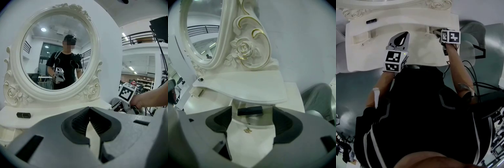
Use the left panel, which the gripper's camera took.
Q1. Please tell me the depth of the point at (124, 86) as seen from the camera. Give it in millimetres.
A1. 169 millimetres.

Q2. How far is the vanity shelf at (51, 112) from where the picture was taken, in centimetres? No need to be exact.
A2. 22 centimetres.

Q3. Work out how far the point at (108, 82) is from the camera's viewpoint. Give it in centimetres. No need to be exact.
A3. 49 centimetres.

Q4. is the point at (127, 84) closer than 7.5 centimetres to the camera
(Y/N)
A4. N.

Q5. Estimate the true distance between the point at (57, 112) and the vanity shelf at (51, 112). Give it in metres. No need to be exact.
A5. 0.03 metres.

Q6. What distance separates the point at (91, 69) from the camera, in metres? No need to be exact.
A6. 0.32 metres.

